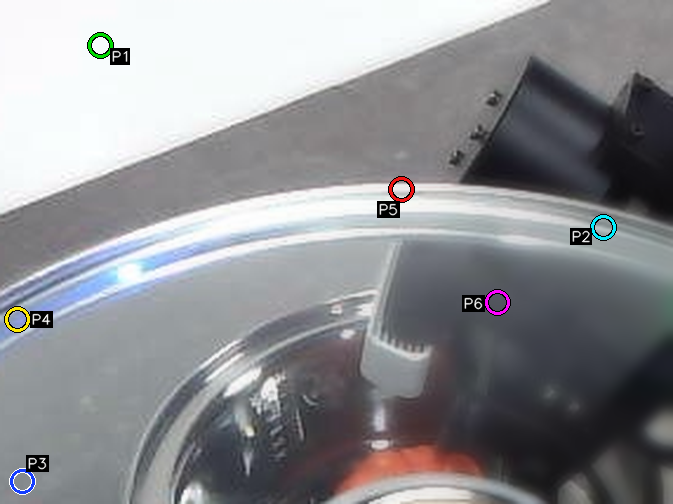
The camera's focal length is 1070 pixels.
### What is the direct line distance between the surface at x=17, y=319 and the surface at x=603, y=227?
11.9 cm

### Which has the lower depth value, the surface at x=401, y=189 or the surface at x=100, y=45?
The surface at x=401, y=189

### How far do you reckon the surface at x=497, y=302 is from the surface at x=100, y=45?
69.5 cm

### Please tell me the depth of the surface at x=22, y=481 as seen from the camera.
20.7 cm

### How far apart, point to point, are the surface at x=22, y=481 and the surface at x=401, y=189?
9.5 cm

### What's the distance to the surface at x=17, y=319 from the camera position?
20.3 cm

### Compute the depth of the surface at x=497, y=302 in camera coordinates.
23.0 cm

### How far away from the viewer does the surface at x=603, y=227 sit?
22.6 cm

